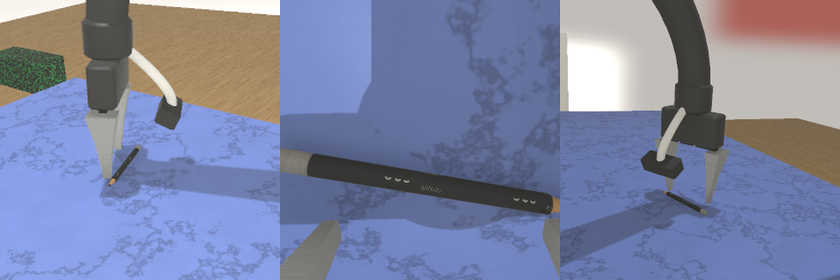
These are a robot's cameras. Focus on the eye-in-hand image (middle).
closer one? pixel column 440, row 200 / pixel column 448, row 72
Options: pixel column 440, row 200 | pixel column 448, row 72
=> pixel column 448, row 72
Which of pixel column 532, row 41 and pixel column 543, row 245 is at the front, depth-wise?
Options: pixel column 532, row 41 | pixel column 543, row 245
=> pixel column 532, row 41
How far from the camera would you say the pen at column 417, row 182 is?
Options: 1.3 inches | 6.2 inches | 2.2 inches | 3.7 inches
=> 3.7 inches
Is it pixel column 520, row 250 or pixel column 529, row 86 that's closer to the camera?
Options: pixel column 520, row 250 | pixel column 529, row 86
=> pixel column 529, row 86
